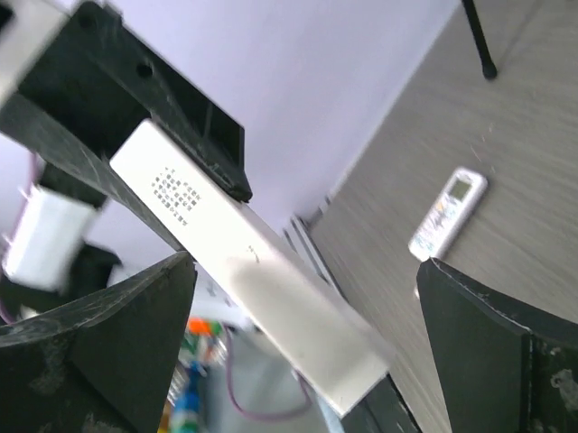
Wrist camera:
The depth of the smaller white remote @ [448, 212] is 19.3 inches.
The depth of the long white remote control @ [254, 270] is 6.2 inches.
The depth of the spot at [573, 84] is 17.1 inches.
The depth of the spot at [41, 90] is 8.0 inches.
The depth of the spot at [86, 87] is 8.2 inches.
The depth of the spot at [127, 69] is 7.6 inches.
